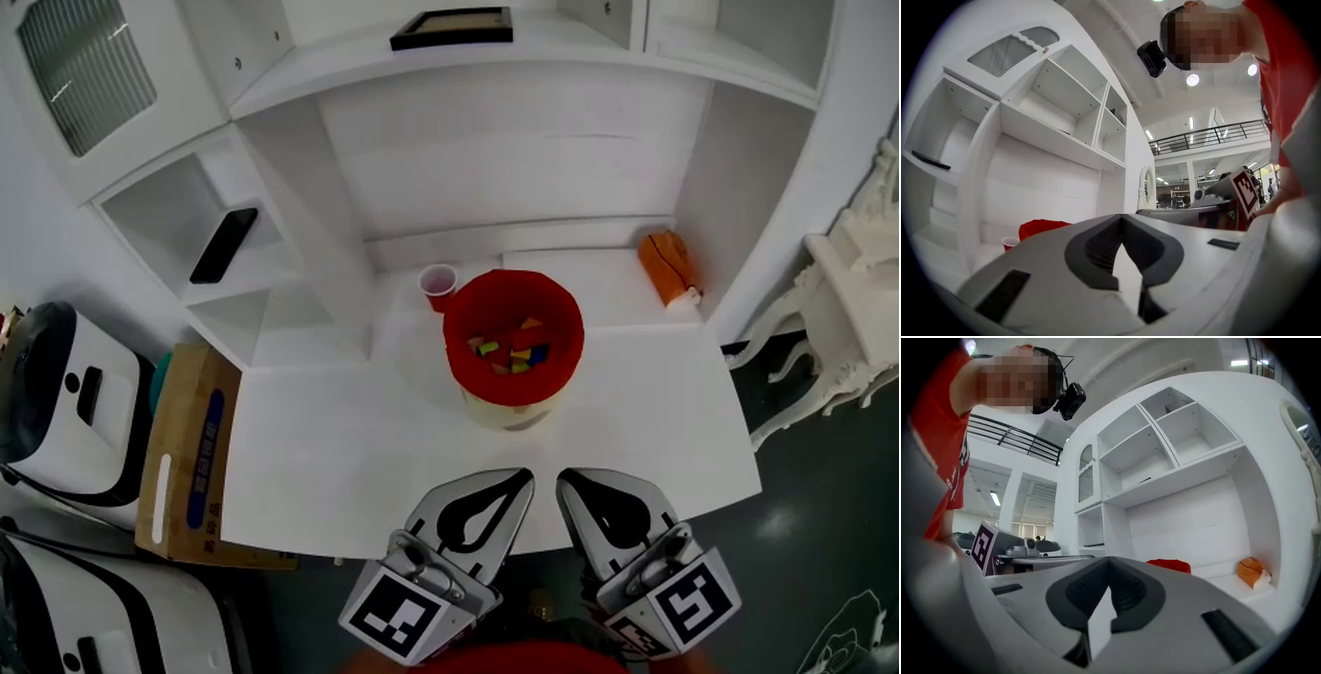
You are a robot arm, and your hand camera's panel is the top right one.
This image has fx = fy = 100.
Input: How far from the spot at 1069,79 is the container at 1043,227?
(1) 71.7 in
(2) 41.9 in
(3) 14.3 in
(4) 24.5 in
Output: 4
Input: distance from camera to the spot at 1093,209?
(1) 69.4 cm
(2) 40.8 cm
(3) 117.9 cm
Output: 1
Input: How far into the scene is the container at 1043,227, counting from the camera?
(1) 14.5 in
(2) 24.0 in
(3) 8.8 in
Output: 3
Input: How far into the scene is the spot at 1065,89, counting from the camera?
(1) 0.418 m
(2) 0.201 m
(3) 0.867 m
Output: 1
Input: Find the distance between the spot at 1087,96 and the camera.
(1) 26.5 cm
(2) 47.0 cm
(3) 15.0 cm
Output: 2
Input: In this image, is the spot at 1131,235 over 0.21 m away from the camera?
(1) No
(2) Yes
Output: 1
